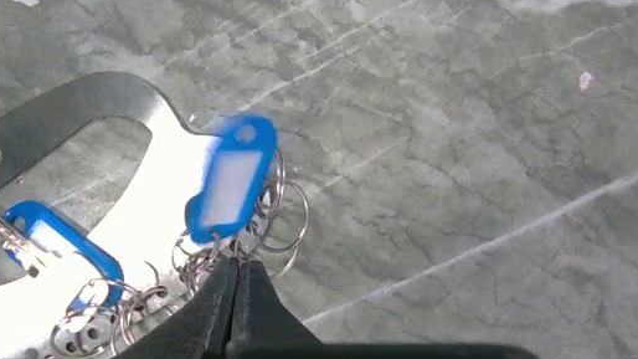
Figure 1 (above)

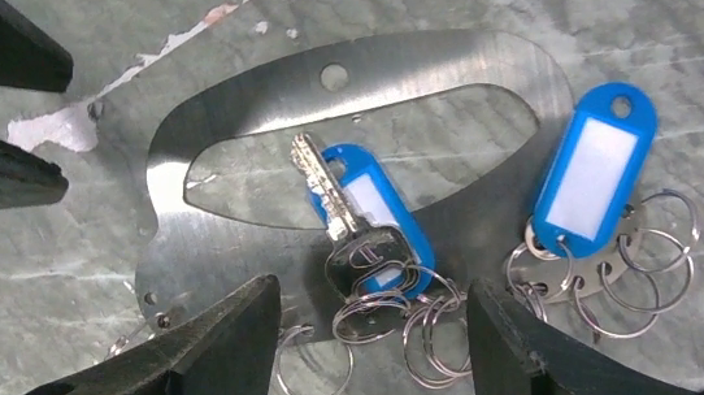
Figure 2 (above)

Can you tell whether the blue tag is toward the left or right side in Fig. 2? right
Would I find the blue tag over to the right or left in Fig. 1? left
